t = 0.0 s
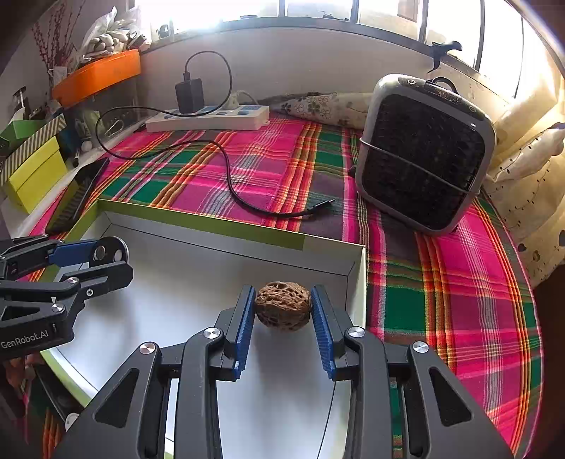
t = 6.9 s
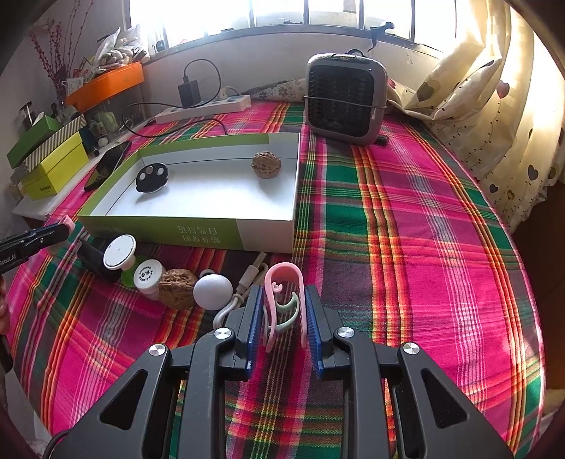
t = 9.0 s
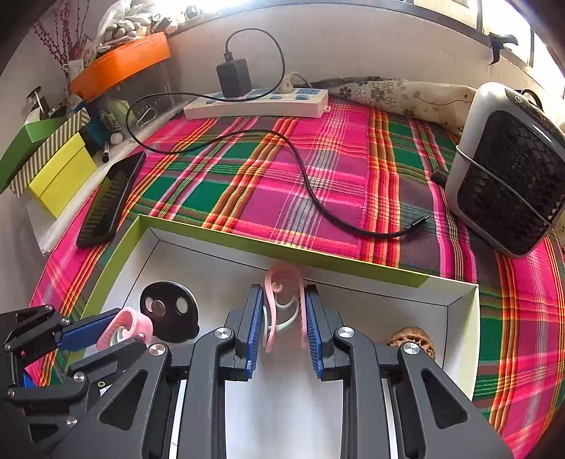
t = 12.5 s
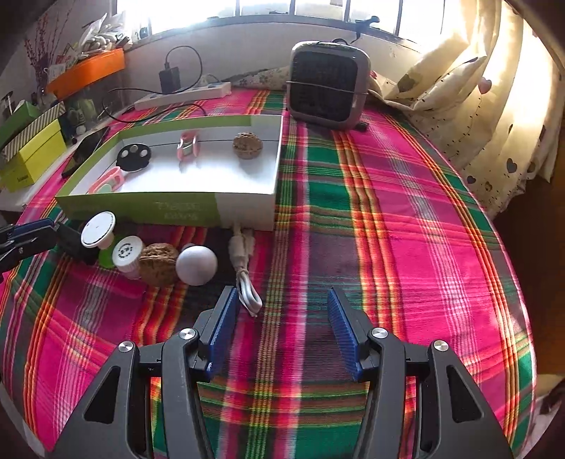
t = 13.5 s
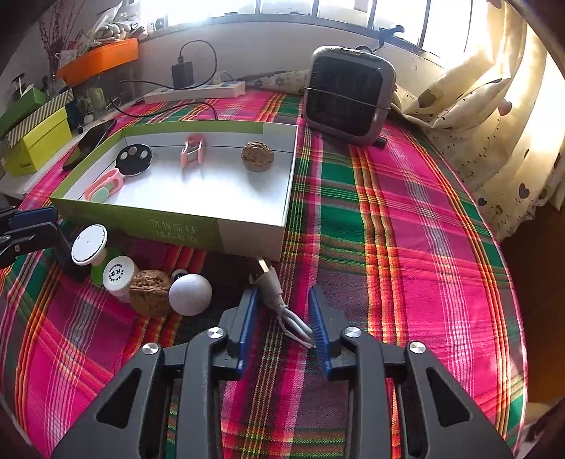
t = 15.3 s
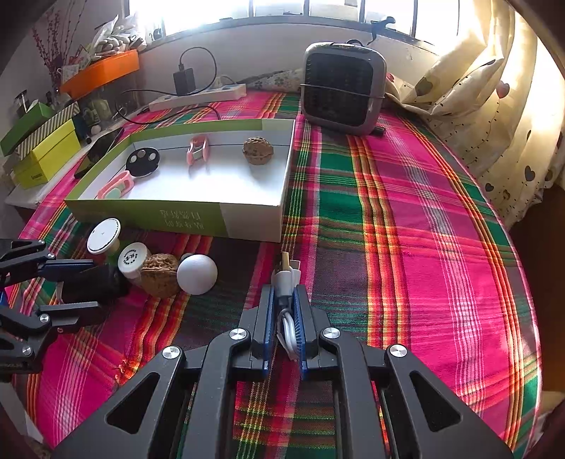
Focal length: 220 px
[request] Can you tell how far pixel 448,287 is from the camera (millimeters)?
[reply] 126 millimetres
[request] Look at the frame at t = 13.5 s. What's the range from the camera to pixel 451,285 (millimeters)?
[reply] 139 millimetres
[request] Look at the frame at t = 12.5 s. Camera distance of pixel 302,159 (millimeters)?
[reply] 226 millimetres
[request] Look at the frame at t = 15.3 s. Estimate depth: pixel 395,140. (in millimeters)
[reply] 279 millimetres
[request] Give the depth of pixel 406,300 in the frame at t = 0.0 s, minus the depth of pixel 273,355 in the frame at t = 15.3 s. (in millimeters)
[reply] 32 millimetres
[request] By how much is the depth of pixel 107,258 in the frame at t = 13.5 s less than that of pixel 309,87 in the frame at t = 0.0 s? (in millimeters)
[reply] 234 millimetres
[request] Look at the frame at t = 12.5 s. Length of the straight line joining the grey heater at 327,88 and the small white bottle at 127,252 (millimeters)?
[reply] 295 millimetres
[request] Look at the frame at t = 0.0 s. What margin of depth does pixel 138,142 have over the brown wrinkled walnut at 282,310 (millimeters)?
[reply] 222 millimetres
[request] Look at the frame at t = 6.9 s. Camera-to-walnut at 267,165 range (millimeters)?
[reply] 214 millimetres
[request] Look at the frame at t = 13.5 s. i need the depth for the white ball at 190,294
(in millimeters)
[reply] 103 millimetres
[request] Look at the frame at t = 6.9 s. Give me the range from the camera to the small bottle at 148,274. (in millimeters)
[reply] 136 millimetres
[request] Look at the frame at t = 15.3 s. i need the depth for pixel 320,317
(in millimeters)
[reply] 91 millimetres
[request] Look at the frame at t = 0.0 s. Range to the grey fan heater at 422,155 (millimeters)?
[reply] 137 millimetres
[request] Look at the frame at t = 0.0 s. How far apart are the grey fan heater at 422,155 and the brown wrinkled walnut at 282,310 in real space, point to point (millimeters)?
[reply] 154 millimetres
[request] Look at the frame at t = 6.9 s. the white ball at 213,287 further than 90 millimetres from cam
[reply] yes
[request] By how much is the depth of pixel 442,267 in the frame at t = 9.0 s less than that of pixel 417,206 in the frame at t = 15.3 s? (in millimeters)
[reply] 51 millimetres
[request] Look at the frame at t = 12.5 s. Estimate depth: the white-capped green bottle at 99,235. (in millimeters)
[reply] 112 millimetres
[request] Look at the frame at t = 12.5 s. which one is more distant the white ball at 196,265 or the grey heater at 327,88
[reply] the grey heater
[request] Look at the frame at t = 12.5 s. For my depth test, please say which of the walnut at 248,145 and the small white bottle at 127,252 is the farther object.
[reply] the walnut
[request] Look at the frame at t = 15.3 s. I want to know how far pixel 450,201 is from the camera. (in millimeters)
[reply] 189 millimetres
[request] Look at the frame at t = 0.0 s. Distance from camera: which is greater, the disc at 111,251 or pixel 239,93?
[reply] pixel 239,93
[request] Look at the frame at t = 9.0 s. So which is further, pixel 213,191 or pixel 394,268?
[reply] pixel 213,191
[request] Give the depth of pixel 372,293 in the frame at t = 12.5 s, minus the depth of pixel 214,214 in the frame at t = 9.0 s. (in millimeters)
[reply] -52 millimetres
